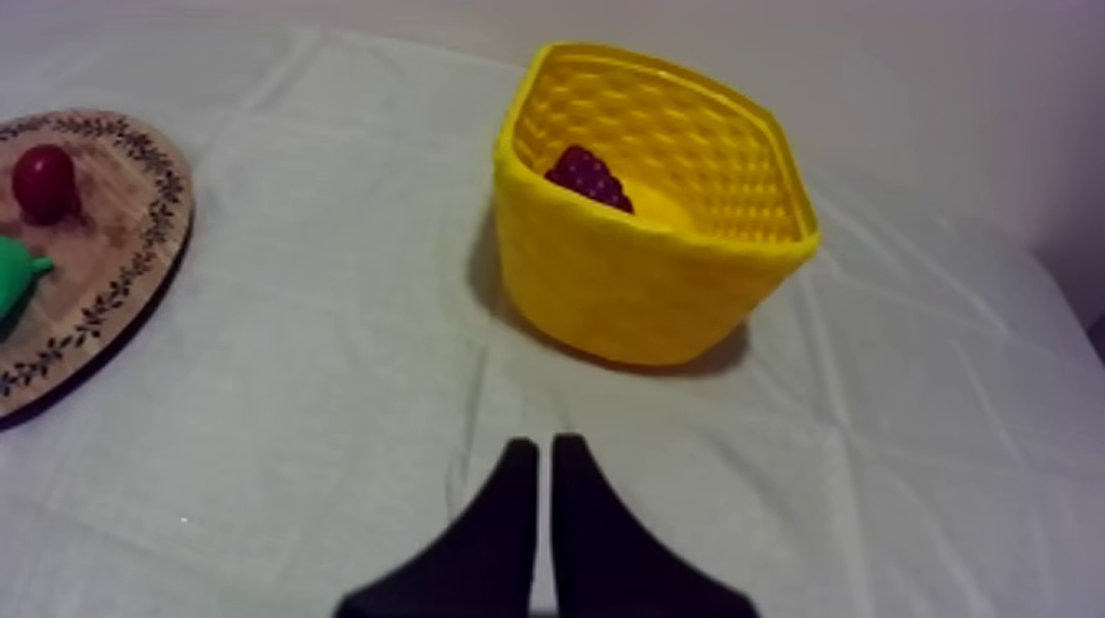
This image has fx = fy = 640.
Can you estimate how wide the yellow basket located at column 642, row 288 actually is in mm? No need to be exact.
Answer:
159 mm
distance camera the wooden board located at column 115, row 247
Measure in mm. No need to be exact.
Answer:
310 mm
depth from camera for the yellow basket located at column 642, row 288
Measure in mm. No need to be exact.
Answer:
306 mm
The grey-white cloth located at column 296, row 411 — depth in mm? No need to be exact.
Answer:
285 mm
